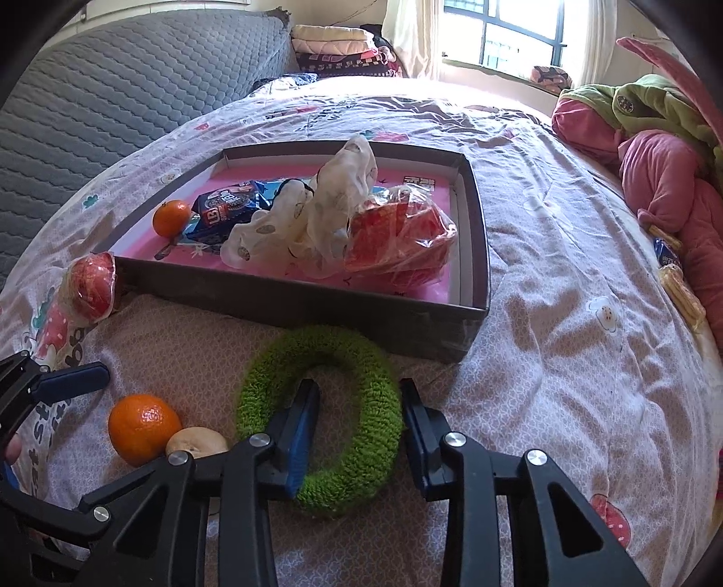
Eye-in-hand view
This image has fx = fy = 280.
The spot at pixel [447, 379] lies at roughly 0.122 m from the camera.
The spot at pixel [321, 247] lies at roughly 0.129 m from the camera.
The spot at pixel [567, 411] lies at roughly 0.107 m from the camera.
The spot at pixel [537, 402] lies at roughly 0.112 m from the camera.
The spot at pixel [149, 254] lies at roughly 0.189 m from the camera.
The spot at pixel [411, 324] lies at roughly 0.113 m from the camera.
